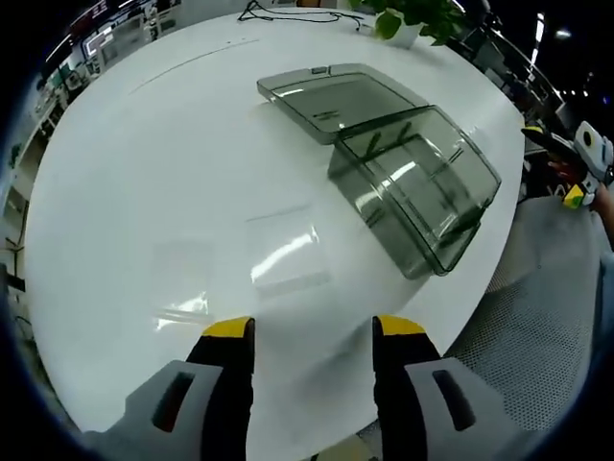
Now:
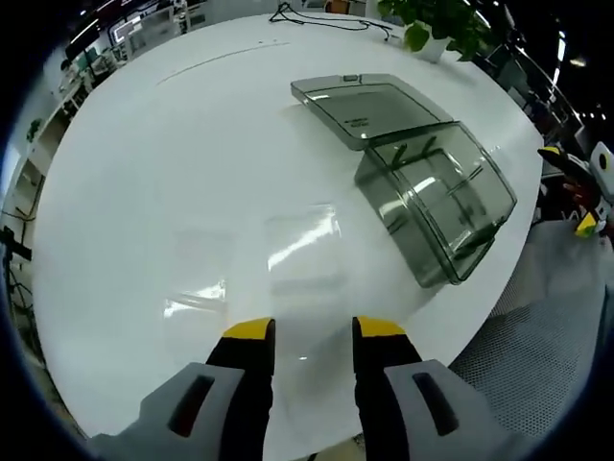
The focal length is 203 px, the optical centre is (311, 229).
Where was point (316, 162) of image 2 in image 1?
[287, 161]
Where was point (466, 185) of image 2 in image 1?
[447, 169]
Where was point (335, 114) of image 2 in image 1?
[302, 109]
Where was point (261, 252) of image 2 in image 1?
[240, 258]
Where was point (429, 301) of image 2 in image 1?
[416, 292]
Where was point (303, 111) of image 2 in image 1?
[272, 109]
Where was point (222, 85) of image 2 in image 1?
[190, 91]
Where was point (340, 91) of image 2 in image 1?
[308, 85]
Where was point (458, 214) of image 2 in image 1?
[440, 199]
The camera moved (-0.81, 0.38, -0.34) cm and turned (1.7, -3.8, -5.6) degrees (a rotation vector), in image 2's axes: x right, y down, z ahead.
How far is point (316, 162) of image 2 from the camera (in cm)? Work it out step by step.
Same point in image 1: (287, 161)
Lens distortion: small
With the camera's turn undone = (287, 161) rotated by (-1.7, 3.8, 5.6) degrees = (307, 167)
Shift in x = 307 - 316 = -9 px, too small to triangulate
Depth ≈ 17.8 cm
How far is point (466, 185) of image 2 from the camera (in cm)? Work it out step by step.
Same point in image 1: (447, 169)
Lens distortion: too large to triangulate
Depth ≈ 19.4 cm
